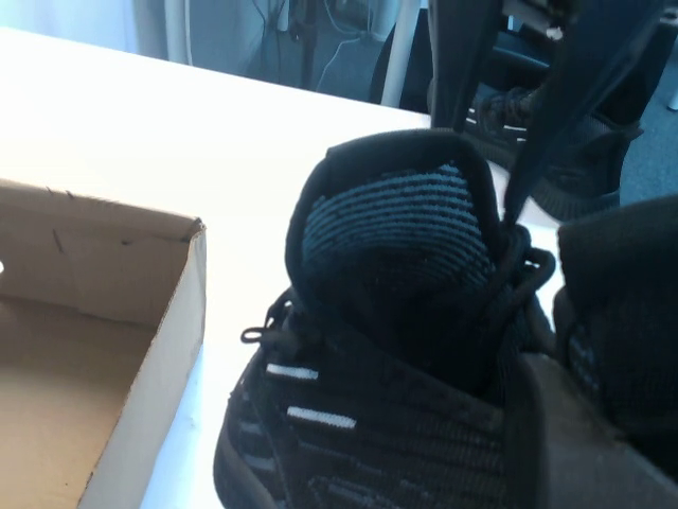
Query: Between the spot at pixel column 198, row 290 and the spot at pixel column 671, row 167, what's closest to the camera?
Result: The spot at pixel column 198, row 290.
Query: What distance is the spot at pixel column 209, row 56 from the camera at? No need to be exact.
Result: 153 centimetres.
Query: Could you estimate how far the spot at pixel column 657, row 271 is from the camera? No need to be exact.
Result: 9 centimetres.
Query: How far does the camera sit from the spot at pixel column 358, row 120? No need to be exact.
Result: 75 centimetres.
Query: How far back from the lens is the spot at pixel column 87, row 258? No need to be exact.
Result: 44 centimetres.
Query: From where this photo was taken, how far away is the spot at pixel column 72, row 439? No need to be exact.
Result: 43 centimetres.
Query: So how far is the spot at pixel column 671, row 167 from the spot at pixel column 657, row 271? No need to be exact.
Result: 230 centimetres.
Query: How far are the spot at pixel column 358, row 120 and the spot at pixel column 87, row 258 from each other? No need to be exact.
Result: 41 centimetres.
